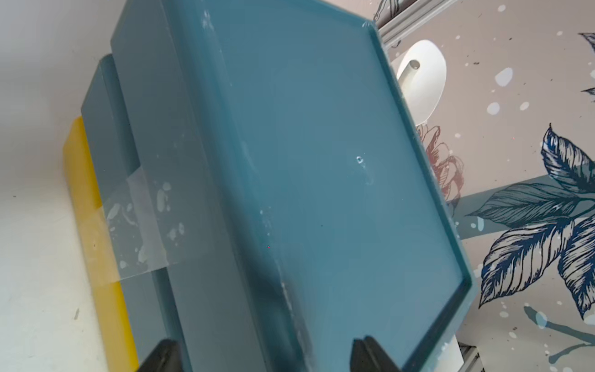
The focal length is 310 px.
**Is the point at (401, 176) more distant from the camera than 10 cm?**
Yes.

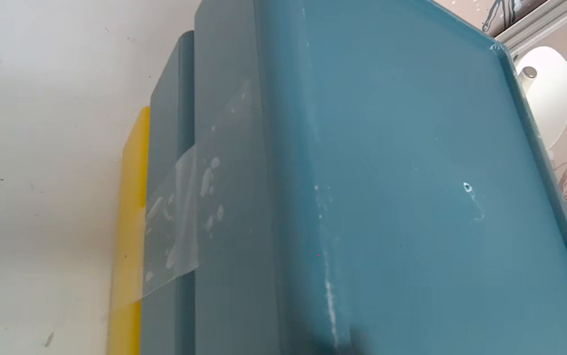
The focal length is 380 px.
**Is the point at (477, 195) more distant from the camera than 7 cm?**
Yes.

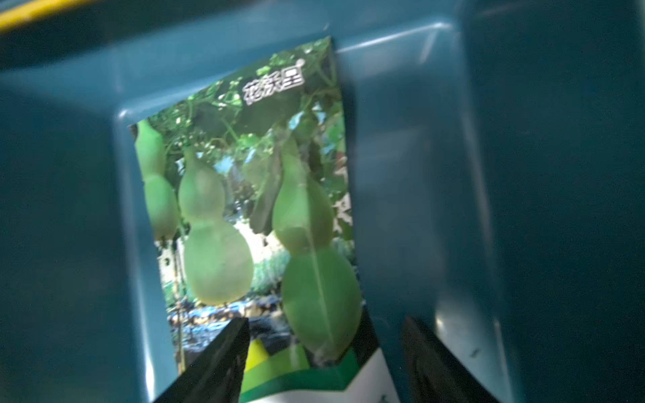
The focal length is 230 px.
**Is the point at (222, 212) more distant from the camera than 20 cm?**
No.

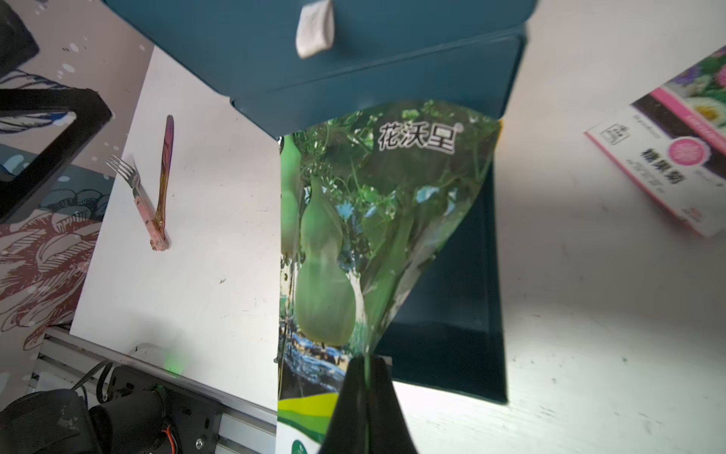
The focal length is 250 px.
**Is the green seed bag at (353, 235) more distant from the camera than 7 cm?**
Yes.

